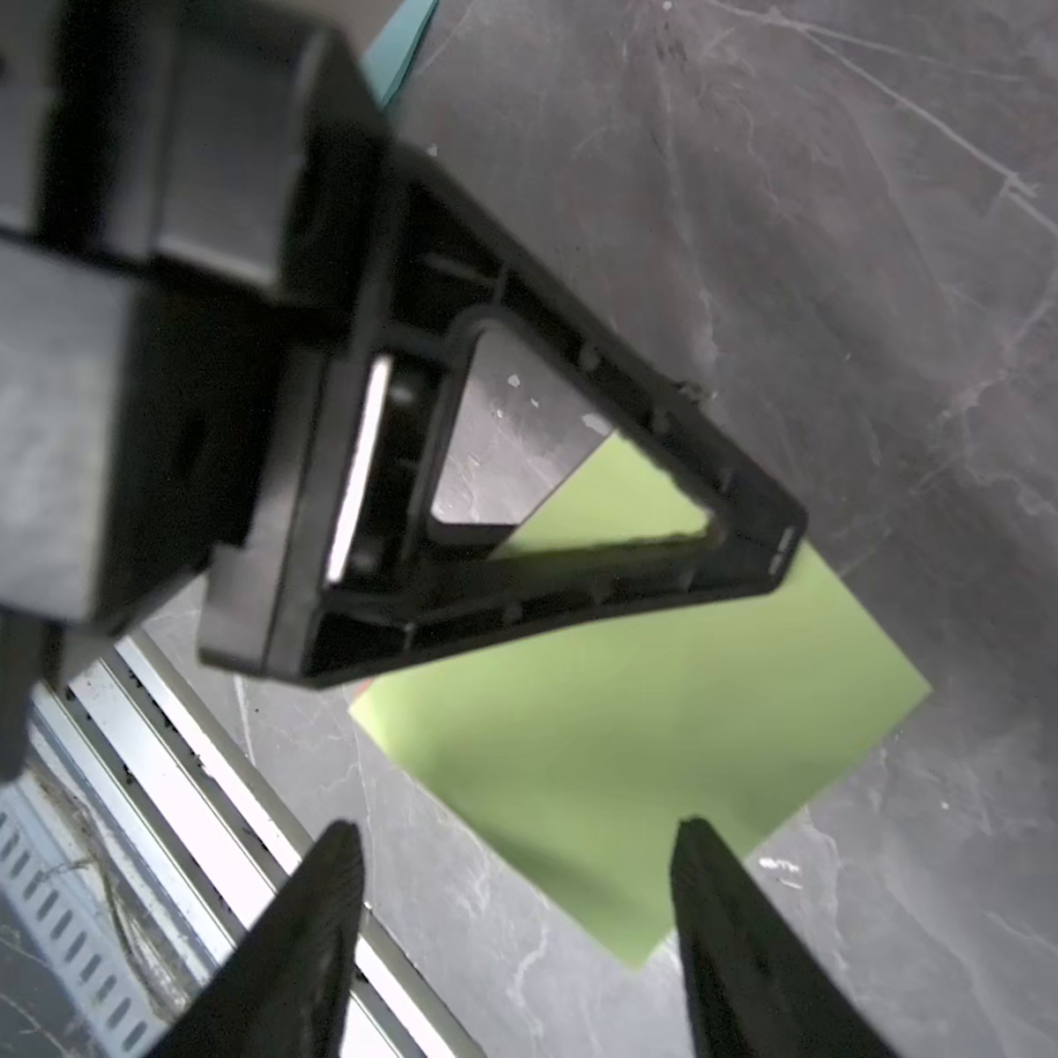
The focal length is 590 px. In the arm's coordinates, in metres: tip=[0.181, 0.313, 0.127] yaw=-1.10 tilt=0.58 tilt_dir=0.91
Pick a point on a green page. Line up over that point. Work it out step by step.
Green page: pixel (581, 736)
Going straight down, the gripper lands at: (517, 822)
Gap right in the picture ≈ 0.011 m
Gap up in the picture ≈ 0.016 m
Picture right, in the arm's axes = (cos(yaw), sin(yaw)) = (cos(-1.10), sin(-1.10)) = (0.454, -0.891)
Picture up, in the arm's axes = (-sin(yaw), cos(yaw)) = (0.891, 0.454)
Move = gap right × picture right + gap up × picture up = 0.011 × (0.454, -0.891) + 0.016 × (0.891, 0.454) = (0.019, -0.003) m
Target = tip + move = (0.181, 0.313) + (0.019, -0.003) = (0.200, 0.310) m
Length of the move = √(0.019² + (-0.003)²) = 0.019 m
Already lined up (within 0.02 m)? 0.019 < 0.02, so yes
